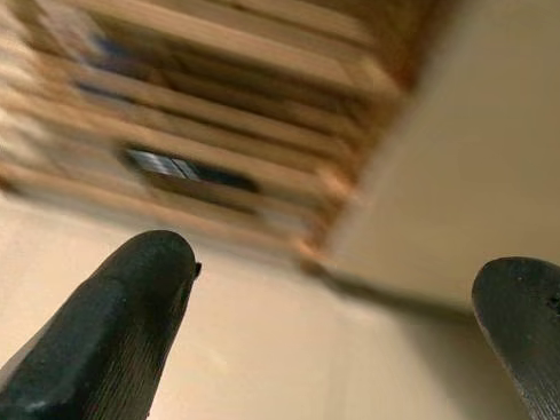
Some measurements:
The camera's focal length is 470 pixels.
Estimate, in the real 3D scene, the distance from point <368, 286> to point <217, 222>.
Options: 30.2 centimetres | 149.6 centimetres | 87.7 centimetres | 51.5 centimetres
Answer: 30.2 centimetres
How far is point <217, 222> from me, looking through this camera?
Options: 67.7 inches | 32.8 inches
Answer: 32.8 inches
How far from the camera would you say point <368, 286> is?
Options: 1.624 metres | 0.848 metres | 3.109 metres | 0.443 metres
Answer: 0.848 metres
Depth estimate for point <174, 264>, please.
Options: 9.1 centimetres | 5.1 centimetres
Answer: 9.1 centimetres
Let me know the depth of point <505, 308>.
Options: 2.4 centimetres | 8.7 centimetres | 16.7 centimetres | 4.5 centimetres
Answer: 8.7 centimetres
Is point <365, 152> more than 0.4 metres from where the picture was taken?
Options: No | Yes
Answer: Yes
